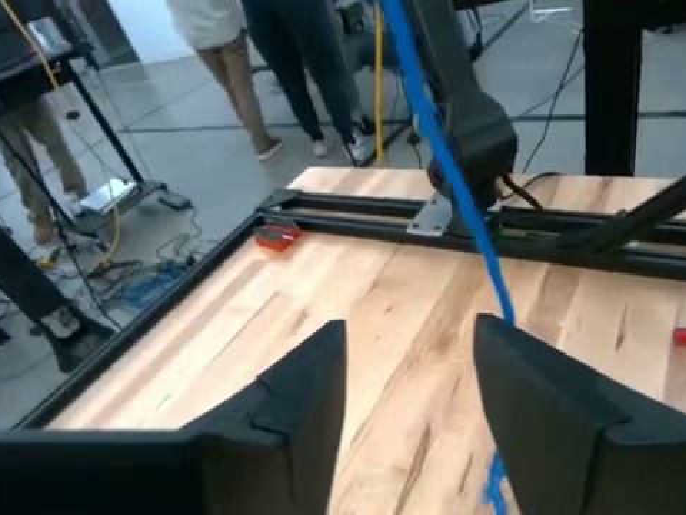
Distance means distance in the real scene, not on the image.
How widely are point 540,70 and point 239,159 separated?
2033 mm

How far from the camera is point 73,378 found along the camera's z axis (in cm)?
57.9

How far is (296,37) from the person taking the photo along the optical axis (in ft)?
7.664

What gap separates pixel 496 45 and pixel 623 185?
3273 millimetres

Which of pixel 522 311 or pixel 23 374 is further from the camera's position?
pixel 23 374

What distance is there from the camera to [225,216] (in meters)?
2.629

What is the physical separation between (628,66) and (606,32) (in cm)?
6.8

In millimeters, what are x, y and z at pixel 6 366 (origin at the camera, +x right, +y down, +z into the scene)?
(-1521, 496, 2146)

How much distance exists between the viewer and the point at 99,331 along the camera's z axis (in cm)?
202.7

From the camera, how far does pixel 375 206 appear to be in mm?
678

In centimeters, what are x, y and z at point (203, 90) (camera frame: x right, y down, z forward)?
(-131.4, -157.6, 445.0)

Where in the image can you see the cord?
[455,186]

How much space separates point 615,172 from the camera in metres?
0.835

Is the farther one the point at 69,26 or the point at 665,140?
the point at 69,26

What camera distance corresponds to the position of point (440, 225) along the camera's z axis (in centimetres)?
57.9

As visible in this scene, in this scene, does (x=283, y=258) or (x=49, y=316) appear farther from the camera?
(x=49, y=316)

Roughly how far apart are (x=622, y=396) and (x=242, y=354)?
512mm

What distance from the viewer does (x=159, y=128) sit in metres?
4.117
